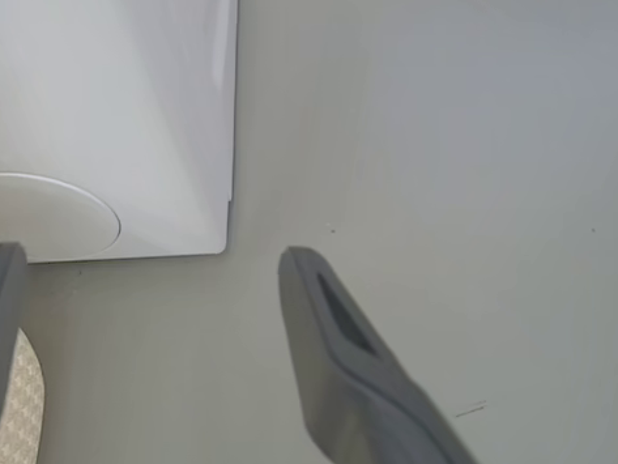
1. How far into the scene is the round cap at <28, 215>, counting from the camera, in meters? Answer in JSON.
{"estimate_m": 0.352}
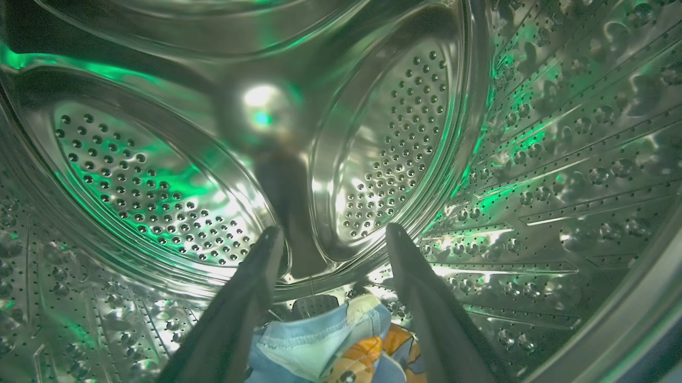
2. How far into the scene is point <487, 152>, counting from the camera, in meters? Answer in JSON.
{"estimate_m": 0.296}
